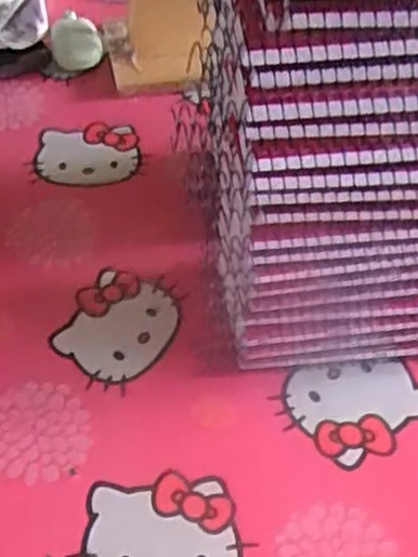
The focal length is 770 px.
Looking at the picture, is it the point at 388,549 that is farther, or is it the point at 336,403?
the point at 336,403

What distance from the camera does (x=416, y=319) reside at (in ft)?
1.49

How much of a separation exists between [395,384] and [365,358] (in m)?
0.02

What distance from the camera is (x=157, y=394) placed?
1.459 feet

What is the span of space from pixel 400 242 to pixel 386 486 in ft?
0.42

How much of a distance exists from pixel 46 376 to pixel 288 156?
19.3cm

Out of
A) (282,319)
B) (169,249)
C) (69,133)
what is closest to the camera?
(282,319)

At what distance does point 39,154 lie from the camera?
0.59 m

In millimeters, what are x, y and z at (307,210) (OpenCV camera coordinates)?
(46, -31, 388)

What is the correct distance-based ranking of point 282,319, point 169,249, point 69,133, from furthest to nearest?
point 69,133
point 169,249
point 282,319

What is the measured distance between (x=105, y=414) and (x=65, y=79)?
0.34 m

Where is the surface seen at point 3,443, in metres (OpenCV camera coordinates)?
(-0.114, 0.092, 0.414)

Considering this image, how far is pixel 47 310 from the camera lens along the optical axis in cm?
48.1

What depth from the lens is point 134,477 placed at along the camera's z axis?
0.40m

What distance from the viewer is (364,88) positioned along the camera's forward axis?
350 millimetres

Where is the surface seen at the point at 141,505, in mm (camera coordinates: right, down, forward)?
(-35, 120, 396)

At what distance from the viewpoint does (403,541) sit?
0.39 metres

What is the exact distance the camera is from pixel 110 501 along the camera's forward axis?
0.40 metres

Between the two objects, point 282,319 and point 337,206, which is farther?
point 282,319

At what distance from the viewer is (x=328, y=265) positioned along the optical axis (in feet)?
1.36

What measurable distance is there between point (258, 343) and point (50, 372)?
4.85 inches

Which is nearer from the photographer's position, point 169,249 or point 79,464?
point 79,464

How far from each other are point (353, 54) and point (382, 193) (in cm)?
7.1
